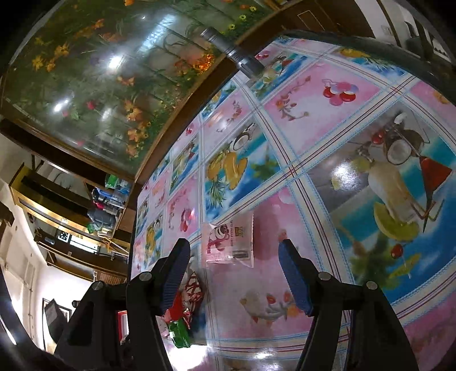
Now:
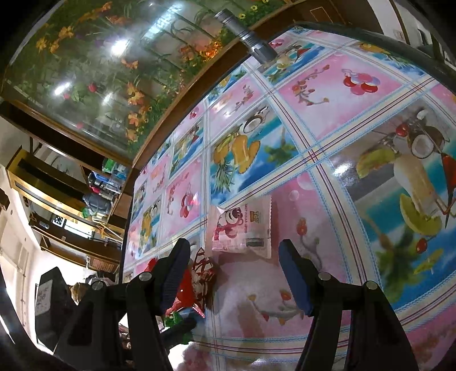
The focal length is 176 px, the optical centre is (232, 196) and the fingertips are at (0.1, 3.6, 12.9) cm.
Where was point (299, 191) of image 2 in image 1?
[280, 205]
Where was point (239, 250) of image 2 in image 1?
[228, 261]
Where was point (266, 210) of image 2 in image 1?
[249, 225]
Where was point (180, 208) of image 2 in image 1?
[180, 223]
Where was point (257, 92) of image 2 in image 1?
[245, 108]
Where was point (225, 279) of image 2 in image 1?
[218, 286]
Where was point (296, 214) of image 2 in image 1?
[277, 226]
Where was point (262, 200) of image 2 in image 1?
[247, 215]
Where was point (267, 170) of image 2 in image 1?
[253, 186]
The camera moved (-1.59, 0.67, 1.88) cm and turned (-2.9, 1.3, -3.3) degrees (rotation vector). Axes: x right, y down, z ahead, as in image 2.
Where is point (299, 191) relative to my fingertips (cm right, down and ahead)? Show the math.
Same point in image 1: (280, 205)
Lens distortion: too large to triangulate
Depth by eye: about 14.2 cm
Right of the camera: about 5.7 cm
Down from the camera: about -0.4 cm
From the fingertips = (right, down, depth) - fingertips = (5.7, -0.4, 14.2) - (0.1, 3.6, 12.9) = (5.6, -4.0, 1.3) cm
Between the fingers? no
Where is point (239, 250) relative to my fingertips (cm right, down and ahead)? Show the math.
Same point in image 1: (228, 261)
Lens distortion: small
With the camera's turn undone = (228, 261) rotated by (2.9, -1.3, 3.3) degrees = (221, 251)
Parallax in x = 221 - 239 = -18 px
Pixels from centre = 221 - 232 = -11 px
Depth = (focal length * move right - pixels from centre * move ahead) / parallax = (176 * (-1.59) - (-11) * 1.88) / (-18) = (-279.84 - (-20.68)) / (-18) = -259.16 / (-18) = 14.4 cm
Right of the camera = (x - centre x) * depth / focal length = (239 - 232) * 14.4 / 176 = 0.6 cm
Down from the camera = (y - centre y) * depth / focal length = (250 - 196) * 14.4 / 176 = 4.4 cm
From the fingertips = (right, down, depth) - fingertips = (0.6, 4.4, 14.4) - (0.1, 3.6, 12.9) = (0.5, 0.8, 1.5) cm
Between the fingers? maybe
